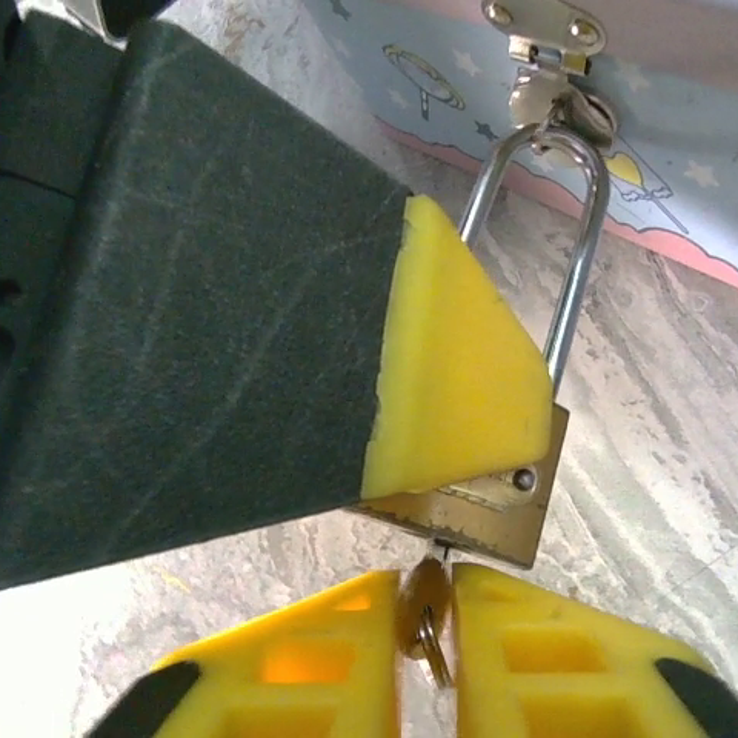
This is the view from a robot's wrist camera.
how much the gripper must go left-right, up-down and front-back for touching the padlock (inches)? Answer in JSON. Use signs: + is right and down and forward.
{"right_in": 0.3, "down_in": -0.6, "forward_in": 0.1}

